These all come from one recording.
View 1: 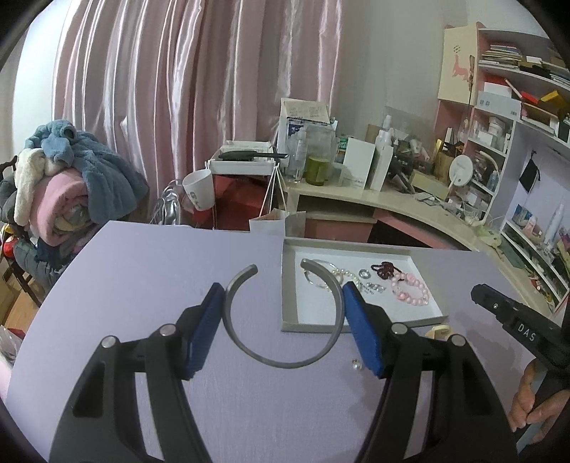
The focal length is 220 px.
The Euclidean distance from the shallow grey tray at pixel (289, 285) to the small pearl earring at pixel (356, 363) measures 16.8 cm.
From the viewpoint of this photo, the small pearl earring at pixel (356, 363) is 24.5 cm away.
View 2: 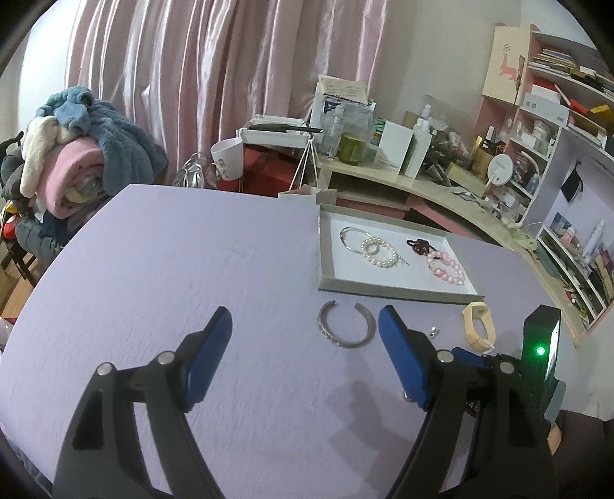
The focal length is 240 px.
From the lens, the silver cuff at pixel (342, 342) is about 24.9 cm away.
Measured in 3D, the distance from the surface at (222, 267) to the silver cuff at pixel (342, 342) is 18.3 cm.
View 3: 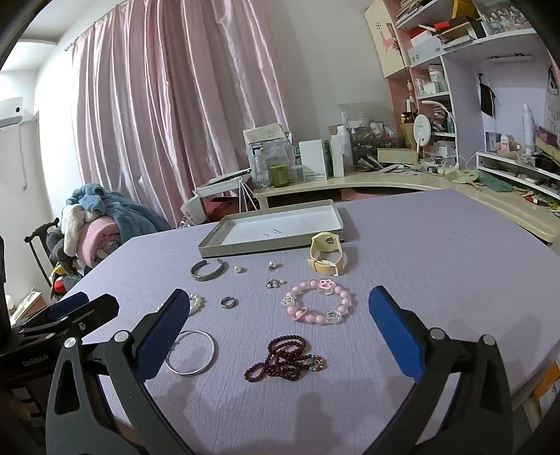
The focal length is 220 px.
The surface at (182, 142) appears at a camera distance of 112.8 cm.
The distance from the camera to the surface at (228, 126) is 115.5 cm.
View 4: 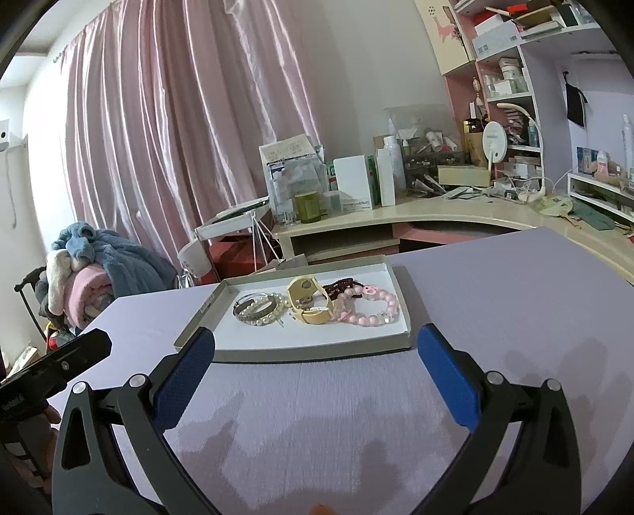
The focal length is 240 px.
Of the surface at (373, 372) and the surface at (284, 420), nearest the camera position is the surface at (284, 420).
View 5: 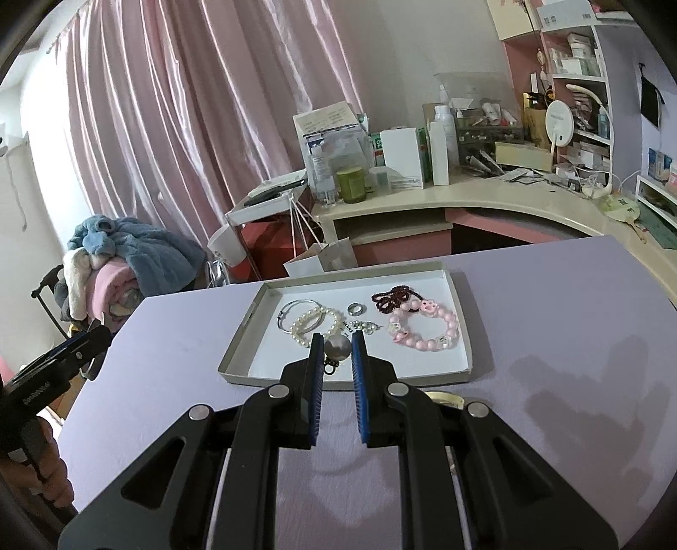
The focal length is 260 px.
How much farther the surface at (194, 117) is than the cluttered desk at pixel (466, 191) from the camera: 13.1 cm.
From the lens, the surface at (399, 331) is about 30.2 cm away.
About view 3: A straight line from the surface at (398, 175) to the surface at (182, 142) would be 118.6 cm long.
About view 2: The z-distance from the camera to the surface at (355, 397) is 20.3 cm.
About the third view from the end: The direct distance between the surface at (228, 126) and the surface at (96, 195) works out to 88.9 cm.
